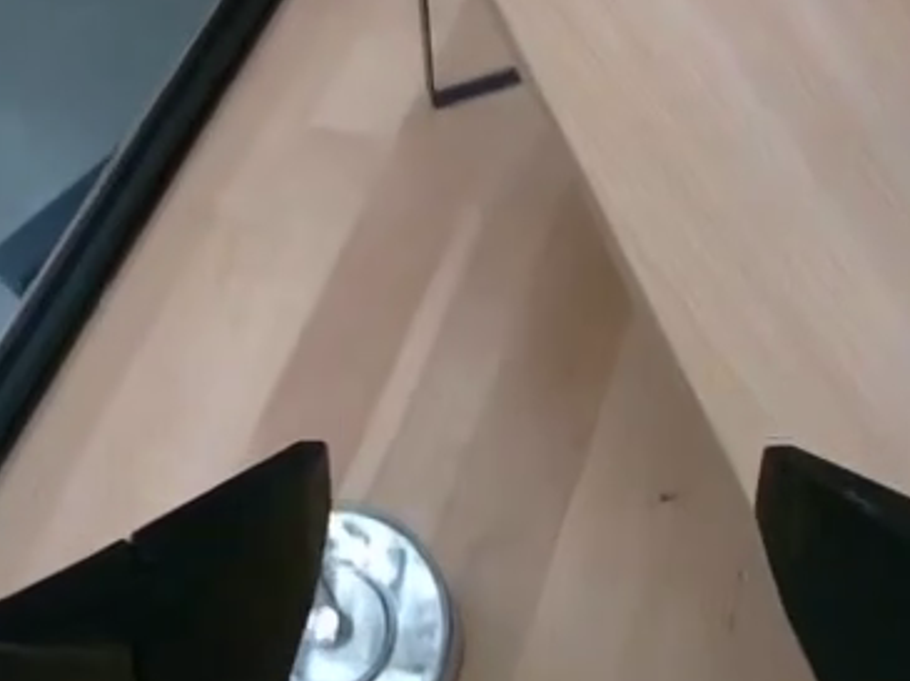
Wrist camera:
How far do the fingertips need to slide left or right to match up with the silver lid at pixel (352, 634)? 4 centimeters to the left.
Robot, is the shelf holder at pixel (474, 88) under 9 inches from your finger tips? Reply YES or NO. NO.
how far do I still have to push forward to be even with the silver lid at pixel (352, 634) 10 centimeters.
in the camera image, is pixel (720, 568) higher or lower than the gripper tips Lower.
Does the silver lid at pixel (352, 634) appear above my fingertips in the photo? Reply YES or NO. NO.
